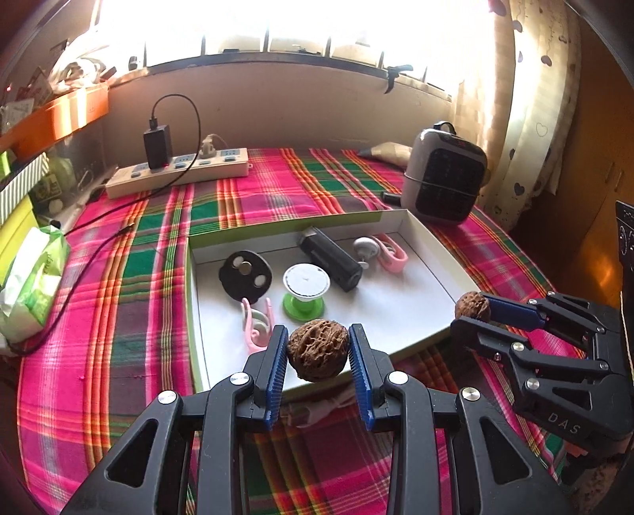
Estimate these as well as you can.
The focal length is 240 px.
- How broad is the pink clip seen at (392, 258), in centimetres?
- 3.8 centimetres
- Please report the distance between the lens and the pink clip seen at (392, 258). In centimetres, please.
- 23.1 centimetres
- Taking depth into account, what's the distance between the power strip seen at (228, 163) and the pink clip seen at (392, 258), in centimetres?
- 27.8 centimetres
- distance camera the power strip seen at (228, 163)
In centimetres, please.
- 33.2 centimetres
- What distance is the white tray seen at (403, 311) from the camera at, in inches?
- 8.2 inches
